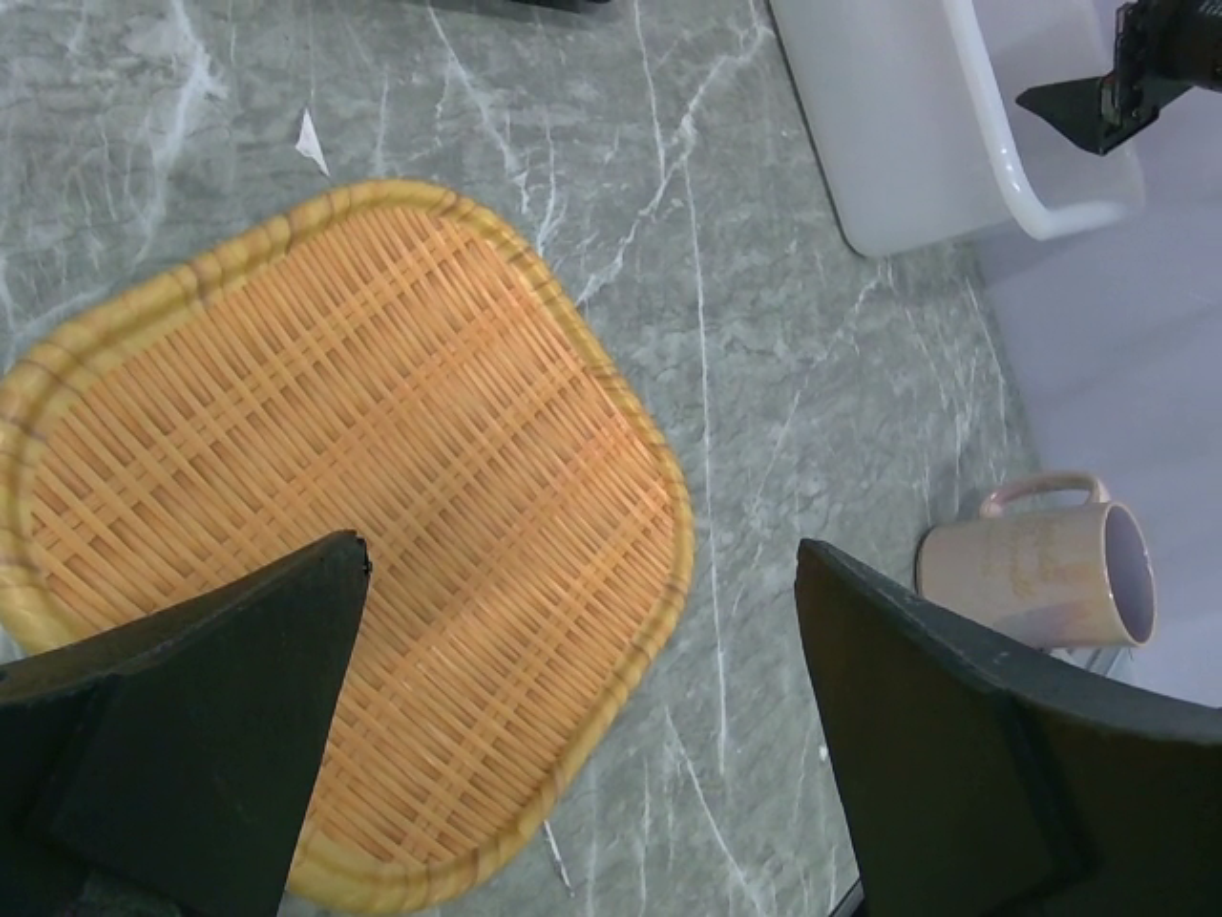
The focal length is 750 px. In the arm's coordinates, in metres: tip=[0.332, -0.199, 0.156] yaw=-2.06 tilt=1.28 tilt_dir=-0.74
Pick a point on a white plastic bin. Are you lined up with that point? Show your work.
White plastic bin: at (909, 85)
Spot straight below the gripper: (328, 609)
Error right in the picture ≈ 0.279 m
Error up in the picture ≈ 0.329 m
Picture right, in the arm's axes = (cos(yaw), sin(yaw)) = (cos(-2.06), sin(-2.06)) = (-0.470, -0.883)
Picture up, in the arm's axes = (-sin(yaw), cos(yaw)) = (0.883, -0.470)
Move = error right × picture right + error up × picture up = 0.279 × (-0.470, -0.883) + 0.329 × (0.883, -0.470) = (0.159, -0.401) m
Goal = tip + move = (0.332, -0.199) + (0.159, -0.401) = (0.491, -0.600) m
Distance to move = √(0.159² + (-0.401)²) = 0.431 m
Lined up (within 0.02 m)? 0.431 ≥ 0.02, so no
